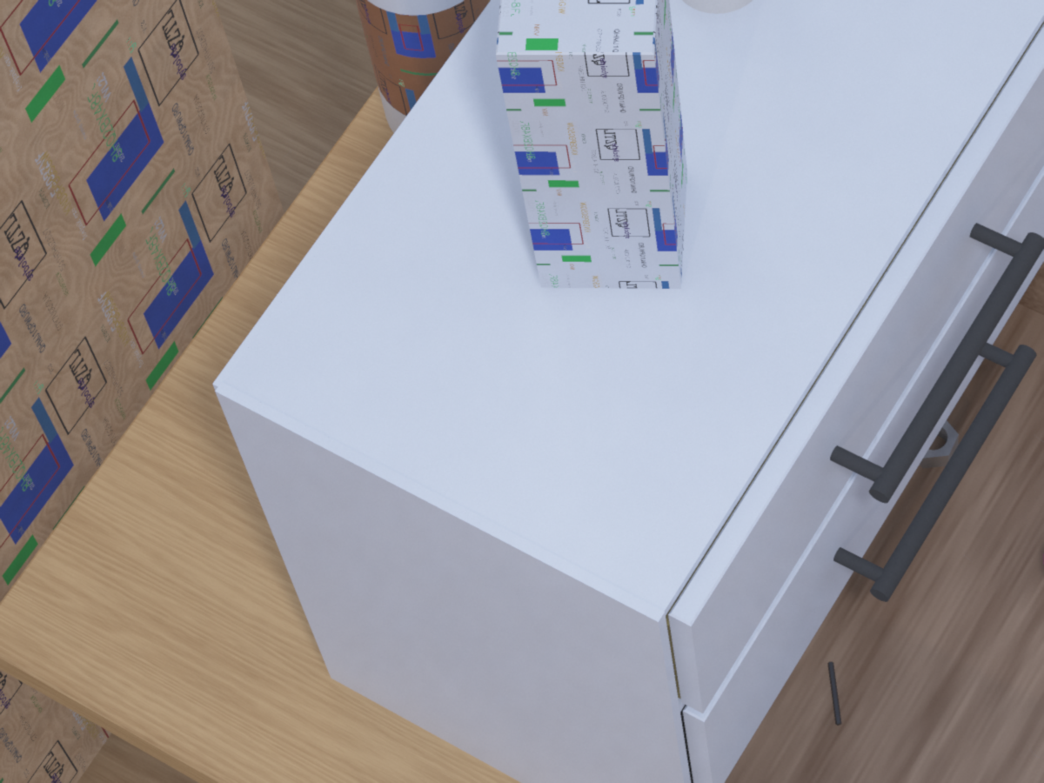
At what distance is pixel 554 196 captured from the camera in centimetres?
139.7

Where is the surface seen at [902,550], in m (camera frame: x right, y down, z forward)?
(0.195, 0.081, 1.574)

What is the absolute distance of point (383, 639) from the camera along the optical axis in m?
1.648

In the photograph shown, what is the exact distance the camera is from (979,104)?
1.496 m

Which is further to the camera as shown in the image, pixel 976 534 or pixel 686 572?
pixel 976 534

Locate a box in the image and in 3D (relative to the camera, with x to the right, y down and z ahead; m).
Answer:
(597, 138), at (0.033, -0.111, 1.352)

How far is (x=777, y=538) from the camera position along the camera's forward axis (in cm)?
145.9

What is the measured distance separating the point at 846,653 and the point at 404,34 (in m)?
0.445

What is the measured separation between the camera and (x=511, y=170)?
1.506 m

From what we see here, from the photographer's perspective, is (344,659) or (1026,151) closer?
(1026,151)

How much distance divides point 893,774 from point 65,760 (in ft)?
3.873

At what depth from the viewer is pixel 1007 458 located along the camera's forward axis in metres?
1.782

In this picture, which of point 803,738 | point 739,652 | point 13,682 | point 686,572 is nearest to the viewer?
point 686,572

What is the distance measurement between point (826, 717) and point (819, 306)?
13.69 inches

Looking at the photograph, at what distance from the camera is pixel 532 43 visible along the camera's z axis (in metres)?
1.300

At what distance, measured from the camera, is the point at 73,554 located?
1825 millimetres

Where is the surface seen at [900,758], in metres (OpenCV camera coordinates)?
(0.210, 0.203, 1.702)

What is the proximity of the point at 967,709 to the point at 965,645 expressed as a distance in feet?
0.126
